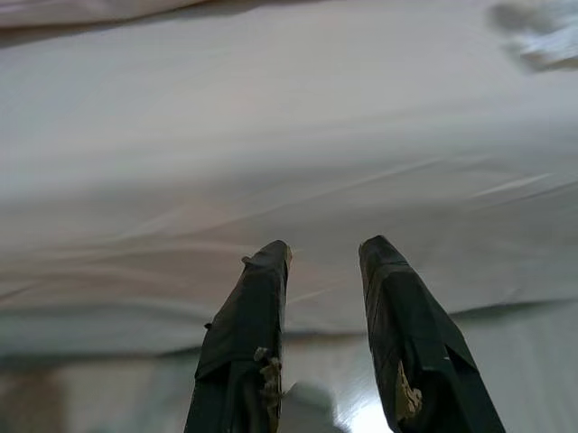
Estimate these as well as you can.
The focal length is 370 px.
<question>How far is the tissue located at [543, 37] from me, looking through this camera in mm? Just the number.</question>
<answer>206</answer>
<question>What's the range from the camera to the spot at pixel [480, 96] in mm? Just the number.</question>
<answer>199</answer>
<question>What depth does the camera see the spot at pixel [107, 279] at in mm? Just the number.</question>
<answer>258</answer>
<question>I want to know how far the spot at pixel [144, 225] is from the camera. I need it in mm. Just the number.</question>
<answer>219</answer>
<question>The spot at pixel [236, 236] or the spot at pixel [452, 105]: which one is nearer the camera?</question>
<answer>spot at pixel [452, 105]</answer>
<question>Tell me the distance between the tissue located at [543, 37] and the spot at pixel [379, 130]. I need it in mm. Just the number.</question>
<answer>109</answer>
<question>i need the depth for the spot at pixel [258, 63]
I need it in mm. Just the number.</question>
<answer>218</answer>
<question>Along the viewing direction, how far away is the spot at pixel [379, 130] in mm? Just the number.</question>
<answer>201</answer>
